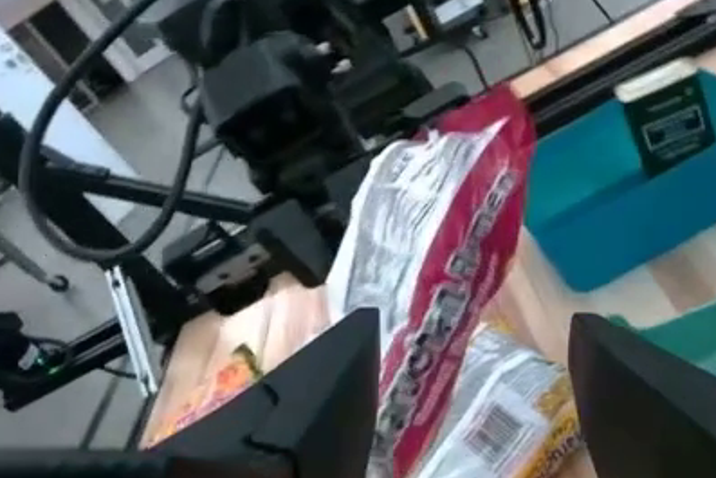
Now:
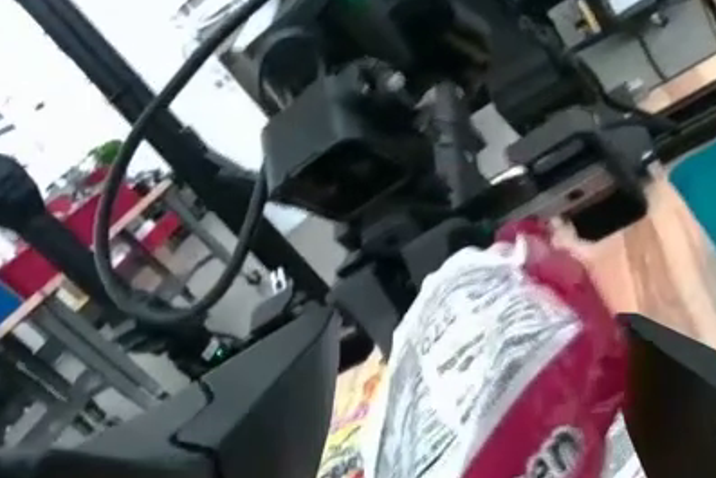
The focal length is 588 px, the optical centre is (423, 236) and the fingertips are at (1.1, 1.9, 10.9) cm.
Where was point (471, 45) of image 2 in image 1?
[342, 39]
